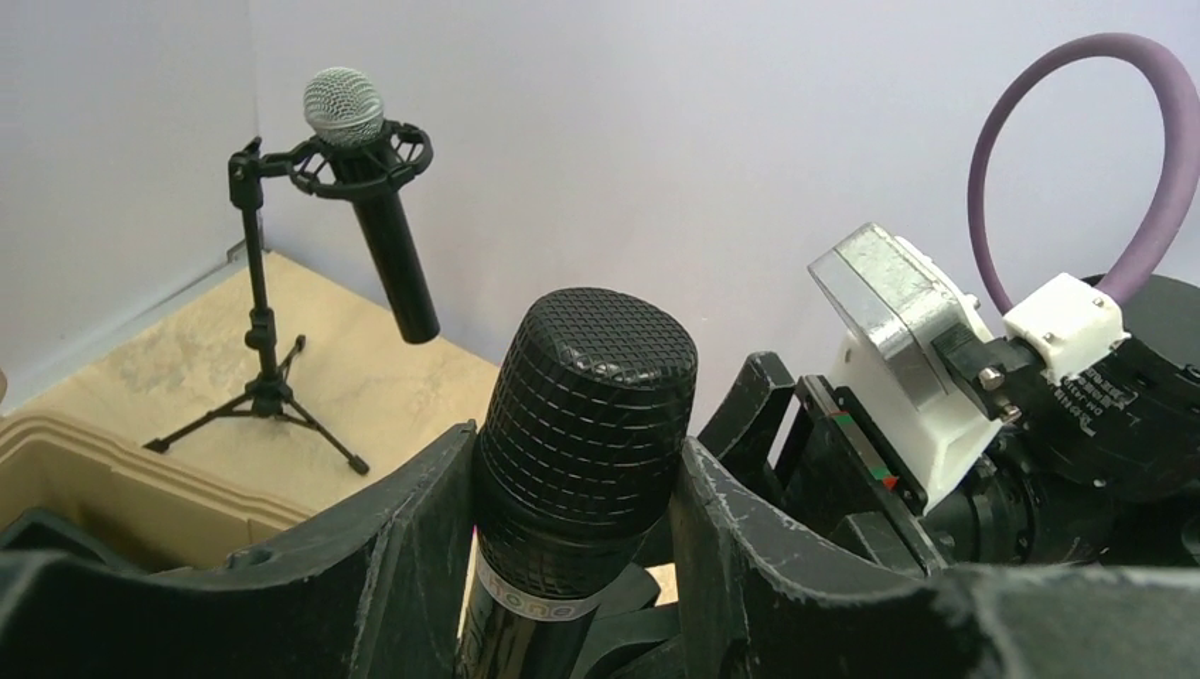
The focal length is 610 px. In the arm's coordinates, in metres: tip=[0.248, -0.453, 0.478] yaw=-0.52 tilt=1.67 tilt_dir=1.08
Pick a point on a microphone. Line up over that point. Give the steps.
Microphone: pixel (589, 409)
Spot straight below the gripper: (576, 444)
Offset right in the picture ~ -0.007 m, ignoring height (the point only appears right of the landing spot because of the viewpoint)
Offset up in the picture ~ -0.022 m, ignoring height (the point only appears above the landing spot because of the viewpoint)
Picture right, in the arm's axes = (cos(yaw), sin(yaw)) = (cos(-0.52), sin(-0.52)) = (0.868, -0.497)
Picture up, in the arm's axes = (-sin(yaw), cos(yaw)) = (0.497, 0.868)
Move = offset right * picture right + offset up * picture up = -0.007 * (0.868, -0.497) + (-0.022) * (0.497, 0.868) = (-0.017, -0.016) m
New position = tip + move = (0.248, -0.453) + (-0.017, -0.016) = (0.231, -0.469) m
Length of the move = sqrt((-0.017)**2 + (-0.016)**2) = 0.023 m
Lined up already (within 0.02 m)? 0.023 >= 0.02, so no
